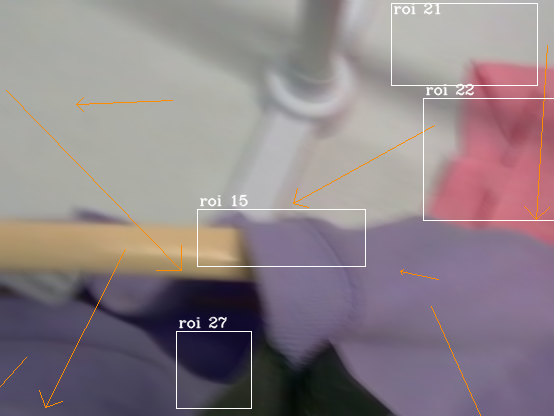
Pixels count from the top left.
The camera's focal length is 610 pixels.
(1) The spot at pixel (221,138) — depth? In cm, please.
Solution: 40.7
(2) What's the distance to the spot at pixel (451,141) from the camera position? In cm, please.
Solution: 41.0
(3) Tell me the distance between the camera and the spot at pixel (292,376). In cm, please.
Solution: 11.0
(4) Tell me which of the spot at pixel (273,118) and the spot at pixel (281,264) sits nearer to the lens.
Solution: spot at pixel (281,264)
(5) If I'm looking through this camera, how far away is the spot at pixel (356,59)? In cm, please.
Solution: 42.9
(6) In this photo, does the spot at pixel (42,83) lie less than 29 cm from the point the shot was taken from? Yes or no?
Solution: No.
